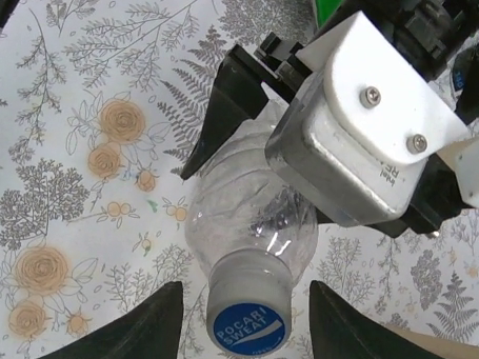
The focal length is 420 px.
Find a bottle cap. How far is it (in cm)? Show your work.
Location: (250, 281)
Edge pixels: (248, 356), (251, 249)
Apparent size = √((251 − 248)² + (356 − 249)²) = 107 px
Real size ≈ 3.7 cm
Distance = focal length × real size / apparent size = 420 × 3.7 / 107 = 14.5 cm
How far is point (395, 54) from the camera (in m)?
0.120
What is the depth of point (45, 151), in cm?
34.5
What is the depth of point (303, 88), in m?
0.131
